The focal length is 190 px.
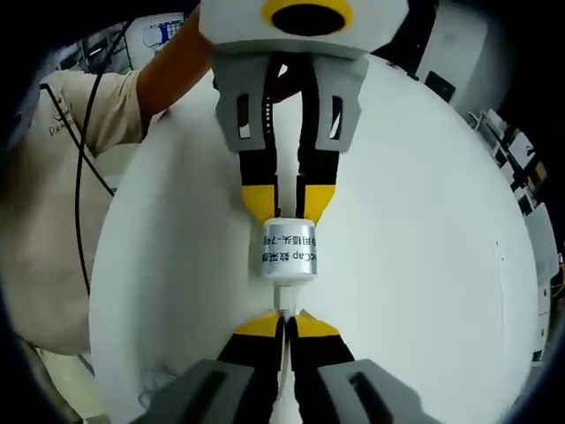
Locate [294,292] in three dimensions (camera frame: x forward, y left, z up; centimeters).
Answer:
(13.3, -0.7, -5.1)

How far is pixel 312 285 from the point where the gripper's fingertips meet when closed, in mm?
16

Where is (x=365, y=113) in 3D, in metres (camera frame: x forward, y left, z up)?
(0.273, -0.144, 0.200)

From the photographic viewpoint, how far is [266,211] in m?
0.123

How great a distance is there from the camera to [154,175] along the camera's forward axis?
176 mm

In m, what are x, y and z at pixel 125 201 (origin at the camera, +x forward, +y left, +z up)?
(0.157, 0.185, 0.026)

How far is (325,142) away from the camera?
0.326 feet

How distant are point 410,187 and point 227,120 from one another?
0.720ft

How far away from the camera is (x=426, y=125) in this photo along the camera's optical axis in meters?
0.309

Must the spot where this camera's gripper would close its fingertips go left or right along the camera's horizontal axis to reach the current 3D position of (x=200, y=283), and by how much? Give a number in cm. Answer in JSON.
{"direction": "left", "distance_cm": 7.7}

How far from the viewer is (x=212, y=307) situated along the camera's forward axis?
12.3 centimetres

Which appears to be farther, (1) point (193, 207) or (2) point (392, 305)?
(1) point (193, 207)

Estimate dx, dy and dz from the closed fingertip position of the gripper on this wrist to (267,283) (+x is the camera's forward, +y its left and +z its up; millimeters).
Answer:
(8, 25, 11)

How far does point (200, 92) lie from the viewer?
11.11 inches

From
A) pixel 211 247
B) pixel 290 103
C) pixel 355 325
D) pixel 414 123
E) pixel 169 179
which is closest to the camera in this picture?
pixel 355 325

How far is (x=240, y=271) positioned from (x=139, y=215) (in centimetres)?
12.7

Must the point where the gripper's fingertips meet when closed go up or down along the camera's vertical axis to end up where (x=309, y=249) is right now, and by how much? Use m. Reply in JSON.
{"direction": "up", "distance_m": 0.040}

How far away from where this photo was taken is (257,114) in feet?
0.290

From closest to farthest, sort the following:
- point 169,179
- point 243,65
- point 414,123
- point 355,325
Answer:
point 243,65 → point 355,325 → point 169,179 → point 414,123

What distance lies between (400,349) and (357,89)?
19.8cm

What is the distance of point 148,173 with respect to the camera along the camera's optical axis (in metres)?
0.177

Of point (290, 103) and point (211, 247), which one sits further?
point (290, 103)

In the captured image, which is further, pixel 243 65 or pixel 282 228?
pixel 282 228

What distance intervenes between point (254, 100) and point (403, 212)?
0.600 feet

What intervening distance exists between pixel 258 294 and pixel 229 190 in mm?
99

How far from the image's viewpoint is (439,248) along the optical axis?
0.526 feet

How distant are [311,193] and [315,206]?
1.0 centimetres
